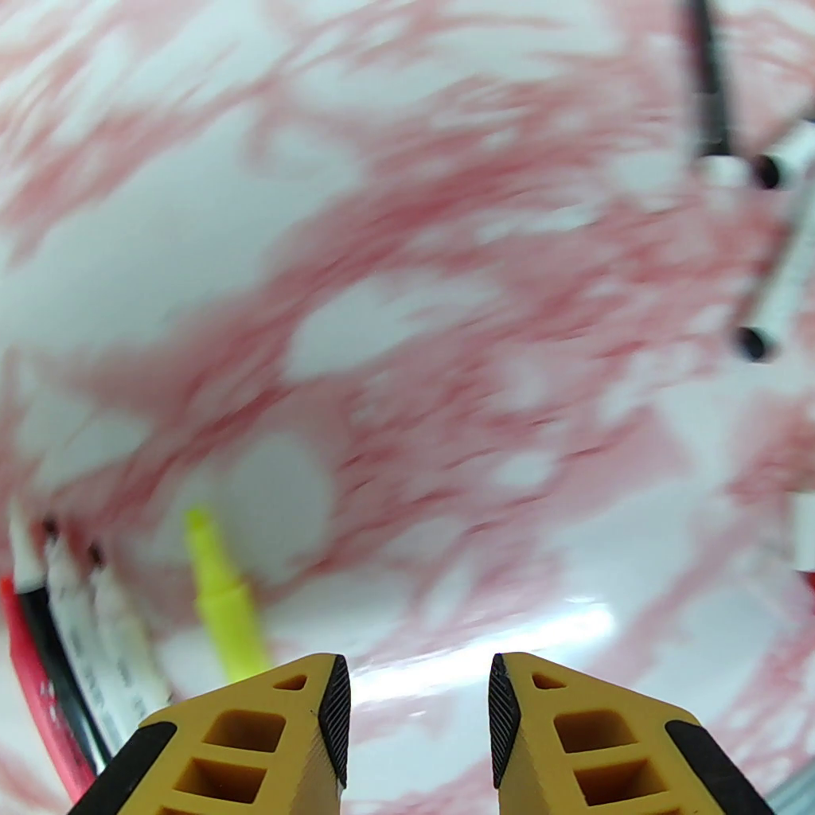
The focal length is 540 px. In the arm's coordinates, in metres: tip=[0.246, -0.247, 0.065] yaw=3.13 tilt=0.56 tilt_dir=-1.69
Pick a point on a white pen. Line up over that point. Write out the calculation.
White pen: pixel (122, 632)
Spot straight below the gripper: (374, 583)
Gap right in the image ≈ -0.078 m
Gap up in the image ≈ -0.018 m
Image right, in the arm's axes = (cos(yaw), sin(yaw)) = (cos(3.13), sin(3.13)) = (-1.000, 0.012)
Image up, in the arm's axes = (-sin(yaw), cos(yaw)) = (-0.012, -1.000)
Move = gap right × image right + gap up × image up = -0.078 × (-1.000, 0.012) + (-0.018) × (-0.012, -1.000) = (0.078, 0.017) m
Goal = tip + move = (0.246, -0.247) + (0.078, 0.017) = (0.324, -0.230) m
Length of the move = √(0.078² + 0.017²) = 0.080 m
Lined up before moving (within 0.02 m)? 0.080 ≥ 0.02, so no
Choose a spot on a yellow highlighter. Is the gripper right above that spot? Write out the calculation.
Yellow highlighter: pixel (225, 610)
Spot straight below the gripper: (374, 583)
Gap right in the image ≈ -0.044 m
Gap up in the image ≈ -0.008 m
Image right, in the arm's axes = (cos(yaw), sin(yaw)) = (cos(3.13), sin(3.13)) = (-1.000, 0.012)
Image up, in the arm's axes = (-sin(yaw), cos(yaw)) = (-0.012, -1.000)
Move = gap right × image right + gap up × image up = -0.044 × (-1.000, 0.012) + (-0.008) × (-0.012, -1.000) = (0.044, 0.007) m
Goal = tip + move = (0.246, -0.247) + (0.044, 0.007) = (0.290, -0.240) m
Length of the move = √(0.044² + 0.007²) = 0.045 m
Lined up (within 0.02 m)? 0.045 ≥ 0.02, so no
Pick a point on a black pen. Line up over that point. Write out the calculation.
Black pen: pixel (30, 570)
Spot straight below the gripper: (374, 583)
Gap right in the image ≈ -0.112 m
Gap up in the image ≈ -0.001 m
Image right, in the arm's axes = (cos(yaw), sin(yaw)) = (cos(3.13), sin(3.13)) = (-1.000, 0.012)
Image up, in the arm's axes = (-sin(yaw), cos(yaw)) = (-0.012, -1.000)
Move = gap right × image right + gap up × image up = -0.112 × (-1.000, 0.012) + (-0.001) × (-0.012, -1.000) = (0.112, 0.000) m
Goal = tip + move = (0.246, -0.247) + (0.112, 0.000) = (0.358, -0.247) m
Length of the move = √(0.112² + 0.000²) = 0.112 m
Lined up before moving (within 0.02 m)? 0.112 ≥ 0.02, so no
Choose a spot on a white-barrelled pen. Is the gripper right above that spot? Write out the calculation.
White-barrelled pen: pixel (762, 329)
Spot straight below the gripper: (374, 583)
Gap right in the image ≈ 0.134 m
Gap up in the image ≈ 0.079 m
Image right, in the arm's axes = (cos(yaw), sin(yaw)) = (cos(3.13), sin(3.13)) = (-1.000, 0.012)
Image up, in the arm's axes = (-sin(yaw), cos(yaw)) = (-0.012, -1.000)
Move = gap right × image right + gap up × image up = 0.134 × (-1.000, 0.012) + 0.079 × (-0.012, -1.000) = (-0.135, -0.077) m
Goal = tip + move = (0.246, -0.247) + (-0.135, -0.077) = (0.111, -0.324) m
Length of the move = √((-0.135)² + (-0.077)²) = 0.155 m
Lined up (within 0.02 m)? 0.155 ≥ 0.02, so no
